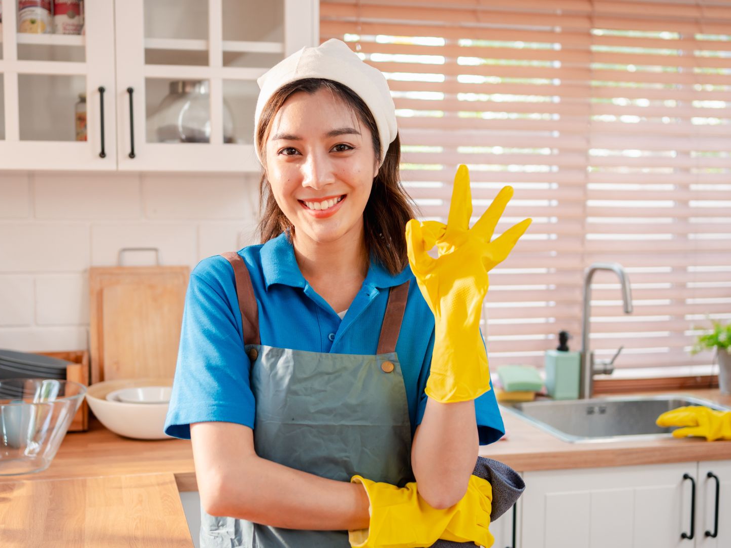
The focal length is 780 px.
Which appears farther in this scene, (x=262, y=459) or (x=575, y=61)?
(x=575, y=61)

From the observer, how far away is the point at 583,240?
2639 mm

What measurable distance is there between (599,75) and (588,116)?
0.14 m

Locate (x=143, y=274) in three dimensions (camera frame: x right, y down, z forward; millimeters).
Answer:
(-635, 2, 2199)

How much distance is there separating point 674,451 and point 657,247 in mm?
908

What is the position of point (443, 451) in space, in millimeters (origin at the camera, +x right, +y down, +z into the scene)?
(114, 260, 1143)

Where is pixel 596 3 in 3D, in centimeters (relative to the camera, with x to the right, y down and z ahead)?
(75, -88, 257)

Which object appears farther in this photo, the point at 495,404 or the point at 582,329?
the point at 582,329

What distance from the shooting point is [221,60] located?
1968 mm

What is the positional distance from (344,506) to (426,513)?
0.13m

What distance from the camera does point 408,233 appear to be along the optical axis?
46.3 inches

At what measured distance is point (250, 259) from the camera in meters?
1.34

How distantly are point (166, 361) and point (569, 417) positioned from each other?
4.09 ft

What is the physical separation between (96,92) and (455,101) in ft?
3.70

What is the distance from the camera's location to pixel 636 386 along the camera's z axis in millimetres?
2676

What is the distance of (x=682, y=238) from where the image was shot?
2745 mm

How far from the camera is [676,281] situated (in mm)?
2724

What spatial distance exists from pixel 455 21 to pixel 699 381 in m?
1.47

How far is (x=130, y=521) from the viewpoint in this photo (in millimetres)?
1429

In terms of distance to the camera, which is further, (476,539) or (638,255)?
(638,255)

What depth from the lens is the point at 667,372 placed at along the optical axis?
2774 mm
